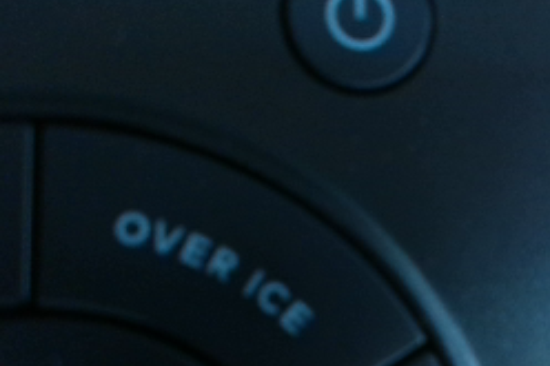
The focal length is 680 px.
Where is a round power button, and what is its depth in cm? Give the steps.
Location: (358, 18)
Opposite edges: (289, 26), (431, 26)
Size in pixels = 431 - 289 = 142 px
Physical size ≈ 1.2 cm
Depth = focal length × physical size / size in pixels = 680 × 1.2 / 142 = 5.7 cm
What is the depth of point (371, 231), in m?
0.05
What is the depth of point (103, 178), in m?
0.05
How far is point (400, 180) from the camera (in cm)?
5.4
